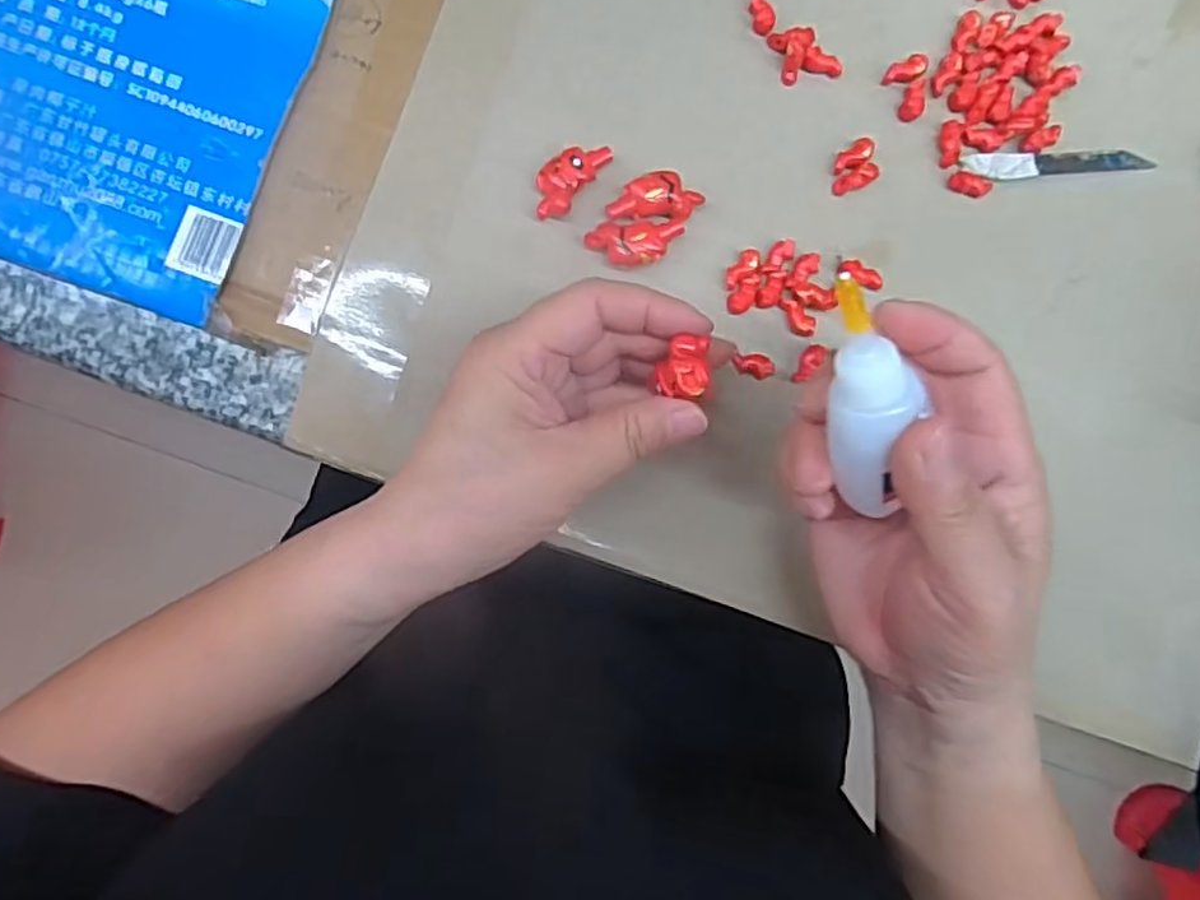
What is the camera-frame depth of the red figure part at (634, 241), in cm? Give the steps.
Opposite edges: (584, 236), (683, 233)
Physical size across the line of sight ≈ 4.0 cm
Apparent size = √((683 - 584)² + (236 - 233)²) = 99 px
Focal length ≈ 780 px
Distance = focal length × physical size / apparent size = 780 × 4.0 / 99 = 31.5 cm
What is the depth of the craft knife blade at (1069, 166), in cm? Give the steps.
Opposite edges: (960, 167), (1155, 164)
Physical size across the line of sight ≈ 8.2 cm
Apparent size = √((1155 - 960)² + (167 - 164)²) = 195 px
Distance = focal length × physical size / apparent size = 780 × 8.2 / 195 = 32.8 cm
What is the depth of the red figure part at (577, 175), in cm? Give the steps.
Opposite edges: (600, 147), (539, 220)
Physical size across the line of sight ≈ 3.8 cm
Apparent size = √((600 - 539)² + (220 - 147)²) = 95 px
Distance = focal length × physical size / apparent size = 780 × 3.8 / 95 = 31.2 cm
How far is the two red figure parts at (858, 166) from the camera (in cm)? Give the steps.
Opposite edges: (858, 137), (858, 190)
Physical size across the line of sight ≈ 2.2 cm
Apparent size = 190 - 137 = 53 px
Distance = focal length × physical size / apparent size = 780 × 2.2 / 53 = 32.4 cm
